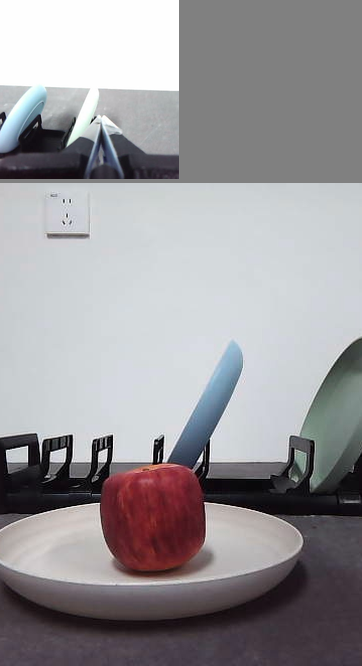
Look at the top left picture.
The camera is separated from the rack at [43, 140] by 520 mm.
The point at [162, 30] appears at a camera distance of 691 mm.
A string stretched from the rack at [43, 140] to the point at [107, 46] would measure 479 mm.
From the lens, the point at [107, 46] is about 765 mm away.
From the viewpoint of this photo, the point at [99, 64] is 807 mm away.
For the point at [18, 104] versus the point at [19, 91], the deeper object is the point at [19, 91].
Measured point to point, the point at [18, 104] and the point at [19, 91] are 521 mm apart.
